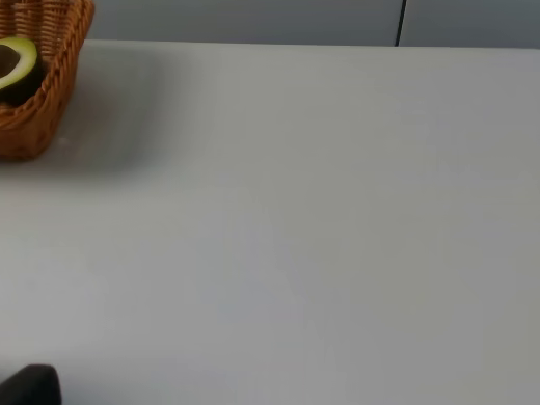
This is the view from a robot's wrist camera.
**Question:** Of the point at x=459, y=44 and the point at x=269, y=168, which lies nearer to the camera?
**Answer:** the point at x=269, y=168

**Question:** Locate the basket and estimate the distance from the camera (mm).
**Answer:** x=46, y=87, 501 mm

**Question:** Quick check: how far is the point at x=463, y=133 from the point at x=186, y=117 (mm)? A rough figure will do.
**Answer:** approximately 255 mm

